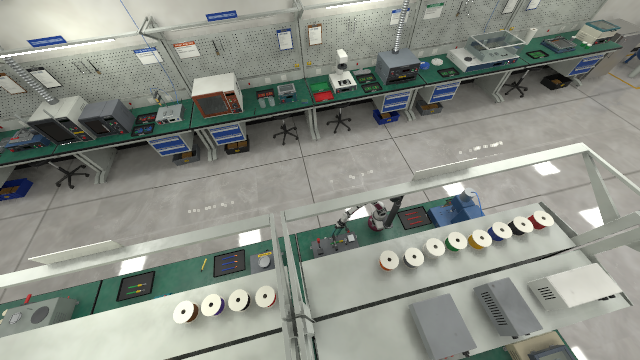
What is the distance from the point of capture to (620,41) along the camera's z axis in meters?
3.975

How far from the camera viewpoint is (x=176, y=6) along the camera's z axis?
8.960 ft

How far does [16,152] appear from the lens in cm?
308.4

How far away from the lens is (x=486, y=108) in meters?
4.279

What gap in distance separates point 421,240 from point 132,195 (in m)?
4.143

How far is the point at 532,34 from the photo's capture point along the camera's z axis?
388.3 centimetres

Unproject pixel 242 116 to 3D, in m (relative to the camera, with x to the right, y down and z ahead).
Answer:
(-1.125, -0.922, 3.285)

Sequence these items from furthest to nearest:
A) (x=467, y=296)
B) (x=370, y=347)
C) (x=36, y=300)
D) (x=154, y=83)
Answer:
1. (x=154, y=83)
2. (x=36, y=300)
3. (x=467, y=296)
4. (x=370, y=347)

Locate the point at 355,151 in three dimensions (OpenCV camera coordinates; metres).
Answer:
(0.601, -0.482, 3.828)

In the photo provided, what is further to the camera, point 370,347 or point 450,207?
point 450,207

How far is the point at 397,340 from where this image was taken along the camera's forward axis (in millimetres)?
1192

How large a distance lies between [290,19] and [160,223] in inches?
133.65

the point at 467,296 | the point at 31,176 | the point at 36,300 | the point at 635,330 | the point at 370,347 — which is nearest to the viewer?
the point at 370,347

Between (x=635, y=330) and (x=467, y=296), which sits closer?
(x=467, y=296)

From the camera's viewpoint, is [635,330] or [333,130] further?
[333,130]

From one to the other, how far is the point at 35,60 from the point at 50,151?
1.138m

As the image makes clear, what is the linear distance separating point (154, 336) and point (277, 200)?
86.42 inches

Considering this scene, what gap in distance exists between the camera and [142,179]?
3708mm

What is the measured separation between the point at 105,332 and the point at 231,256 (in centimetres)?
93.2

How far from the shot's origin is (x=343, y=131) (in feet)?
13.500

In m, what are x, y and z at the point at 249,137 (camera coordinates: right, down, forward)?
(-1.292, -0.779, 4.145)

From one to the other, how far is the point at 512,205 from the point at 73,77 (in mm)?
6222

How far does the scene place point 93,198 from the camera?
3.539 meters
